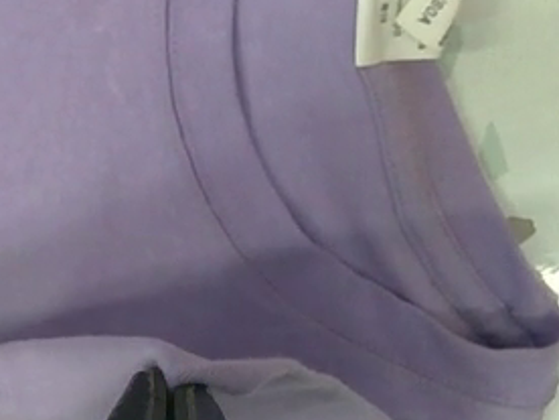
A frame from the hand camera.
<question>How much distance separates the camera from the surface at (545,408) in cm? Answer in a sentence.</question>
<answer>I'd say 24.2 cm.</answer>
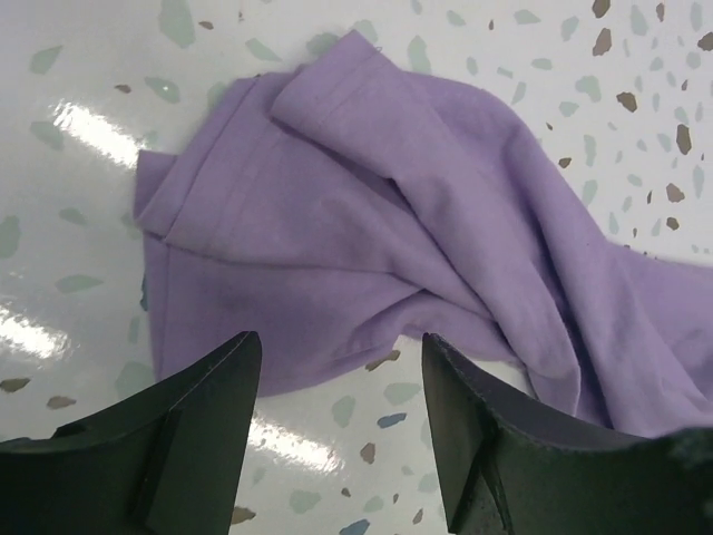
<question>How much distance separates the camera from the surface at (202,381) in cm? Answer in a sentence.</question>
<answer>I'd say 9.8 cm.</answer>
